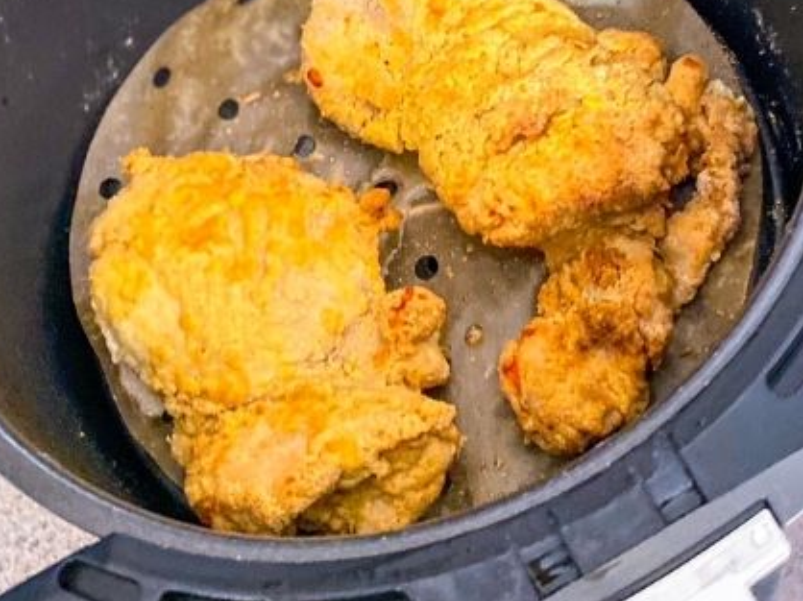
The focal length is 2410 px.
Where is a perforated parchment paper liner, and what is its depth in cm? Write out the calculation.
Location: (277, 116)
Endpoints: (145, 58), (750, 271)
Apparent span = sqrt((750 - 145)**2 + (271 - 58)**2) = 641 px
Physical span ~ 18.1 cm
Distance from the camera = focal length * physical span / apparent span = 2410 * 18.1 / 641 = 68.1 cm
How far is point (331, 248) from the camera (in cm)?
62.0
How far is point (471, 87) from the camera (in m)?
0.65
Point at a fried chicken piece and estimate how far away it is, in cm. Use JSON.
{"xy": [540, 158], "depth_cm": 62.5}
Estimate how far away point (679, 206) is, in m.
0.63
